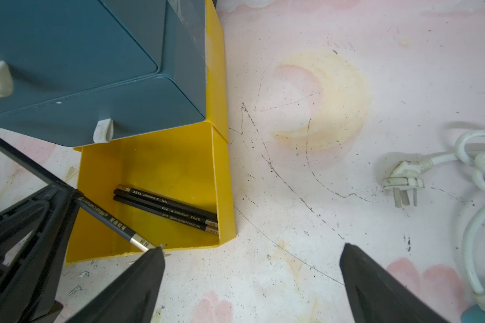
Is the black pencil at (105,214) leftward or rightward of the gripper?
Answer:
Left!
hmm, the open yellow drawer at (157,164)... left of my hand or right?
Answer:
Left, judging by the image.
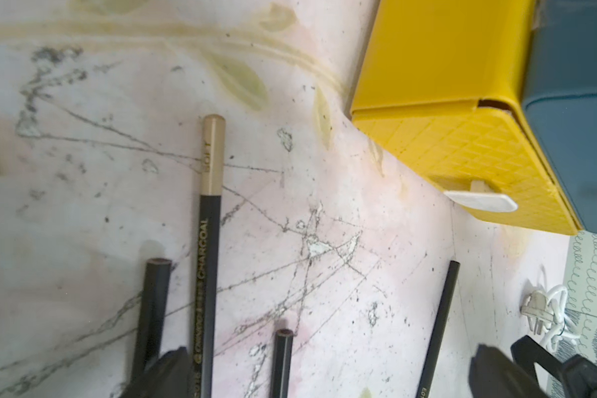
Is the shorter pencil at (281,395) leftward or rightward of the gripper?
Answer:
Left!
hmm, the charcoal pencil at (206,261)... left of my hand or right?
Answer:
Left, judging by the image.
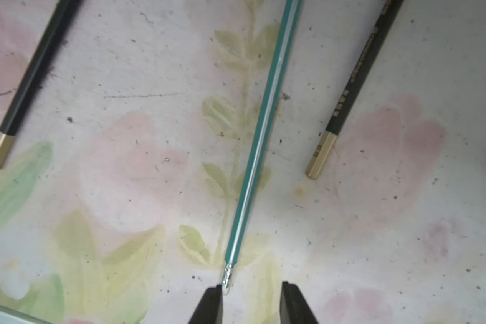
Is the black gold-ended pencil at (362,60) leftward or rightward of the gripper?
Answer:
Right!
